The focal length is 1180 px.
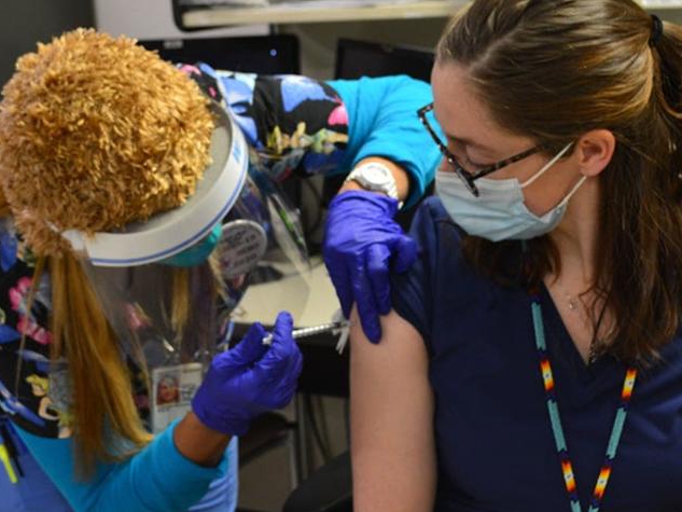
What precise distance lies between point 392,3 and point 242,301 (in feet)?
3.42

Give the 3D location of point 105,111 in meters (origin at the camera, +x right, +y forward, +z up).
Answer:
(-0.25, 1.28, 0.15)

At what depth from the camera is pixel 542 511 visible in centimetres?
140

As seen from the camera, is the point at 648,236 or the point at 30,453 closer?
the point at 648,236

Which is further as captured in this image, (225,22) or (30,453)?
(225,22)

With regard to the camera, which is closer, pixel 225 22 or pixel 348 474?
pixel 348 474

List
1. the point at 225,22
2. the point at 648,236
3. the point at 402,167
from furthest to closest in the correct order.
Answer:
the point at 225,22 > the point at 402,167 > the point at 648,236

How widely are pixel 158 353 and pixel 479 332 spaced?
1.39 feet

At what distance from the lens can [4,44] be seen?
291 cm

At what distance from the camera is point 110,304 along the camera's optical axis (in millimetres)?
1441

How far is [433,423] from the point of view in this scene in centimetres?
146

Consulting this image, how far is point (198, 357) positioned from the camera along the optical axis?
159 centimetres

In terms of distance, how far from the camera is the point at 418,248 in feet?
4.82

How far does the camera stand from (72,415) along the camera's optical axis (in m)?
1.55

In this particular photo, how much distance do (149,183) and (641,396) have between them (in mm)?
615

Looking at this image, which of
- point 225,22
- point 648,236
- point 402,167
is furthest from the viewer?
point 225,22

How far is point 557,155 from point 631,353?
25cm

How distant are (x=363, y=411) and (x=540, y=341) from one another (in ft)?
0.76

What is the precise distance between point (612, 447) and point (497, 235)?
0.92 ft

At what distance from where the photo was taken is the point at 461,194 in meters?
1.36

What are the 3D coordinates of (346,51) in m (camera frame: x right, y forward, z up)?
(0.01, 2.64, 0.46)

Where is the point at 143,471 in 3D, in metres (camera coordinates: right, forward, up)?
(-0.26, 1.57, -0.28)

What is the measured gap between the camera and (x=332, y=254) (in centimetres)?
145
